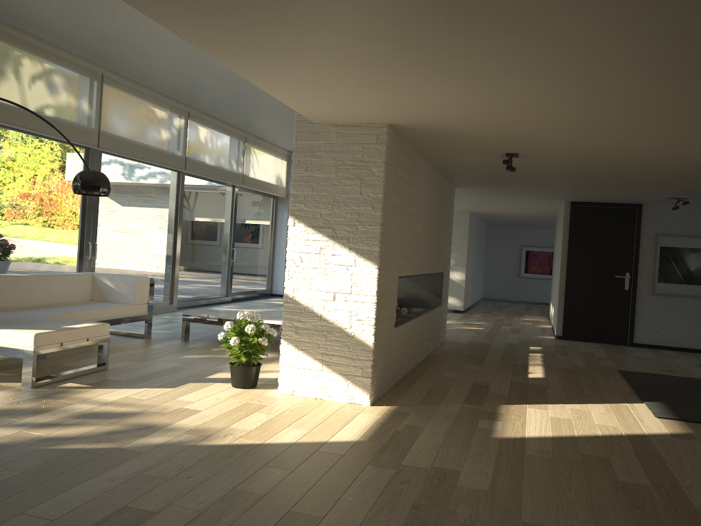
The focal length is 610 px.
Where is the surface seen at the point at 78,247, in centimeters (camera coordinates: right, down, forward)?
(-319, -9, 711)

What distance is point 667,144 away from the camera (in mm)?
4298

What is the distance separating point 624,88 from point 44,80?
5777 millimetres

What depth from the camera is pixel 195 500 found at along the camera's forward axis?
2.49 m

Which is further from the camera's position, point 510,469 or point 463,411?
point 463,411

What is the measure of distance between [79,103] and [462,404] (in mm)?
5396

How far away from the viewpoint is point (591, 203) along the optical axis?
845cm

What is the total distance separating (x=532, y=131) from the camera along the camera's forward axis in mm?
4132

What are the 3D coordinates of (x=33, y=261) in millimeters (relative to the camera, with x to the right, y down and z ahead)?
(-3387, 65, 6480)

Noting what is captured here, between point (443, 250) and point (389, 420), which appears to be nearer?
point (389, 420)

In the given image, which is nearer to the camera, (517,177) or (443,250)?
(517,177)

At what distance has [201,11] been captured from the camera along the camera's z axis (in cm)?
237

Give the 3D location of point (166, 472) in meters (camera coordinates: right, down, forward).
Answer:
(-0.84, 0.99, 2.76)

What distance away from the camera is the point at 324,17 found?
2341mm

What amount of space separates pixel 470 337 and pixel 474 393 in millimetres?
3469

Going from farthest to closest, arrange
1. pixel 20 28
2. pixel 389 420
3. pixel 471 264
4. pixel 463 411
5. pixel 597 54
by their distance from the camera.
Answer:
pixel 471 264
pixel 20 28
pixel 463 411
pixel 389 420
pixel 597 54

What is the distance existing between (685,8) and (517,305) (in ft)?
43.6

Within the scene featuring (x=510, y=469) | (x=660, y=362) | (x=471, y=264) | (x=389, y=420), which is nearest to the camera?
(x=510, y=469)

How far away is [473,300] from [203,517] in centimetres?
1167

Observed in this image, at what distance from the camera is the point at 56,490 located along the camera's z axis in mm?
2497

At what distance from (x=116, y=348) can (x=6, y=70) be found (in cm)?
293

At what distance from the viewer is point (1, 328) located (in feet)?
13.8

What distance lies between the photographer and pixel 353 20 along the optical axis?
2350mm
